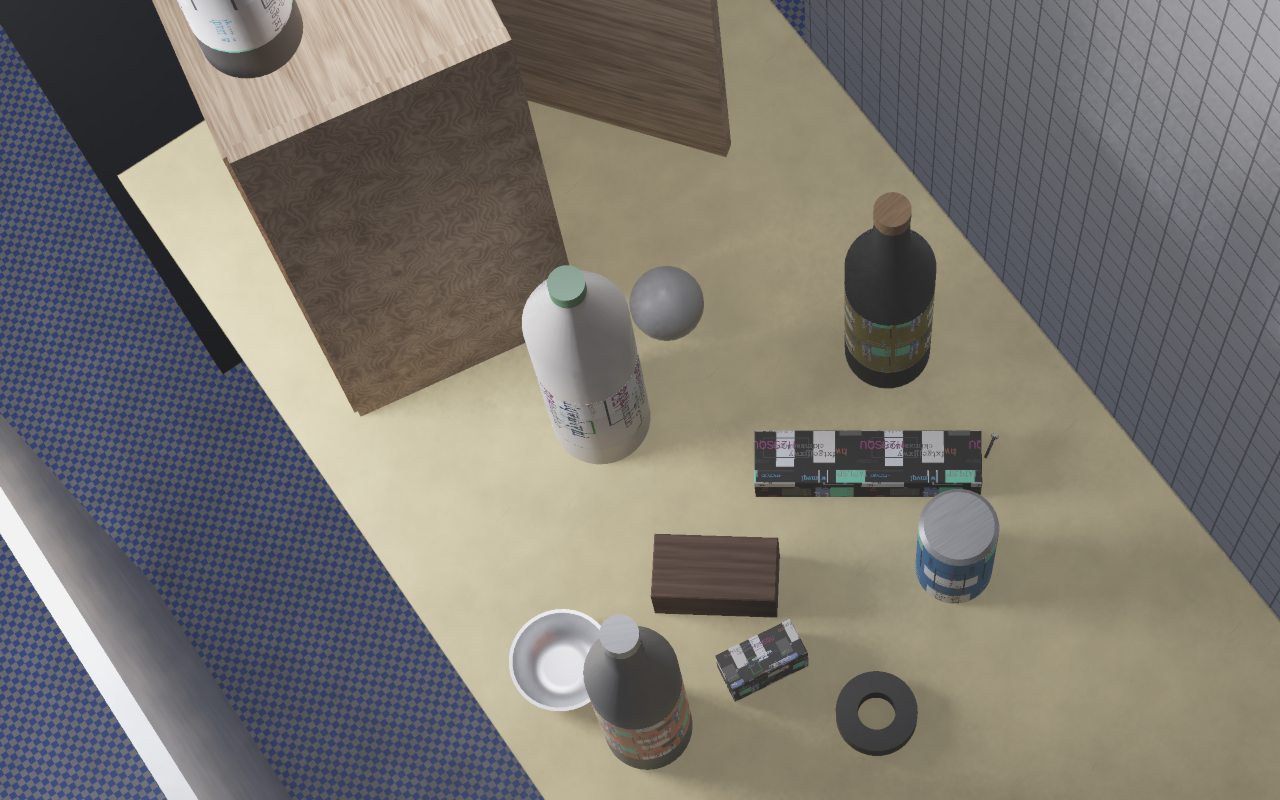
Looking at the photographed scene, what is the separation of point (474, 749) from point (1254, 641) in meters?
1.25

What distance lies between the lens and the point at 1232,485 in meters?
2.76

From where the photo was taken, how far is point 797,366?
2.34 meters

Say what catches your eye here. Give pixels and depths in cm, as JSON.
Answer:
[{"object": "can", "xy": [956, 545], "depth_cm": 214.5}]

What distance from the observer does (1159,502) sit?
7.450ft

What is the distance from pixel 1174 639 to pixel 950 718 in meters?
0.20

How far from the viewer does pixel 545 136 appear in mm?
2437

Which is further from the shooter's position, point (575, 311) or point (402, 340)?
point (402, 340)

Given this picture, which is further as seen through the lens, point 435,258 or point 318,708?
point 318,708

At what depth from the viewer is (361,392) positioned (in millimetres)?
2307

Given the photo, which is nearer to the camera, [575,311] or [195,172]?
[575,311]

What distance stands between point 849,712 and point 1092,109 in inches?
25.50

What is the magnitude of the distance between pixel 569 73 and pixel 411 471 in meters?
0.39

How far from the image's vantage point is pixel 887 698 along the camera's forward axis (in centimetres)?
221.9

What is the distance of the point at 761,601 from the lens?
2.21 metres

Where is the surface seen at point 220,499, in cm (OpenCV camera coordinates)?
(-53.6, 12.7, 334.9)

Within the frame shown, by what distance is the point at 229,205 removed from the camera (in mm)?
2437

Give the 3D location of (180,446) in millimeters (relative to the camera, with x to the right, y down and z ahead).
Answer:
(-592, 60, 3378)
